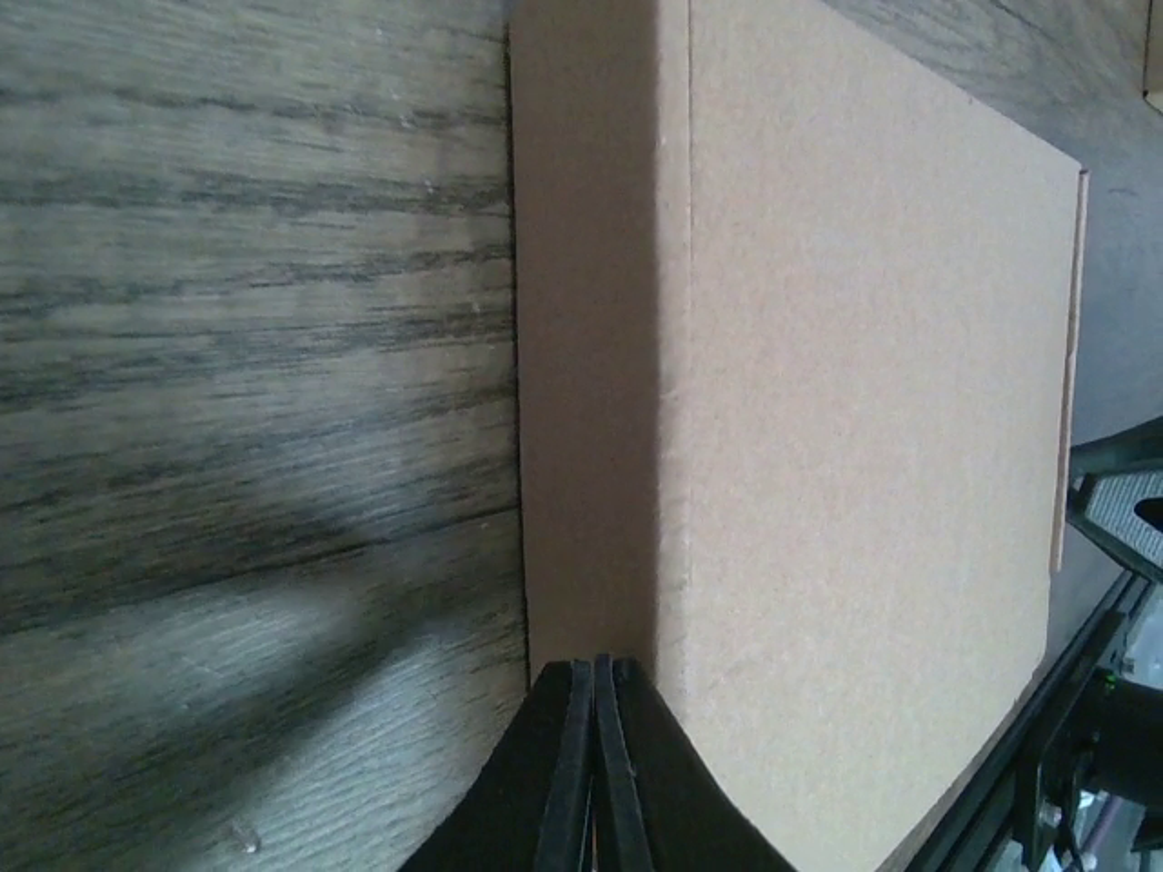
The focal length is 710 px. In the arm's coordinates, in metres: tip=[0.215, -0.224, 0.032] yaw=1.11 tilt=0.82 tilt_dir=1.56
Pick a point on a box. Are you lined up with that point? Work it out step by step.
Box: pixel (802, 262)
Going straight down, the gripper lands at: (482, 649)
Offset right in the image ≈ 0.036 m
Offset up in the image ≈ 0.059 m
Image right, in the arm's axes = (cos(yaw), sin(yaw)) = (cos(1.11), sin(1.11)) = (0.445, 0.896)
Image up, in the arm's axes = (-sin(yaw), cos(yaw)) = (-0.896, 0.445)
Move = offset right × image right + offset up × image up = 0.036 × (0.445, 0.896) + 0.059 × (-0.896, 0.445) = (-0.037, 0.059) m
Target = tip + move = (0.215, -0.224) + (-0.037, 0.059) = (0.178, -0.165) m
Length of the move = √((-0.037)² + 0.059²) = 0.070 m
Lined up (within 0.02 m)? 0.070 ≥ 0.02, so no
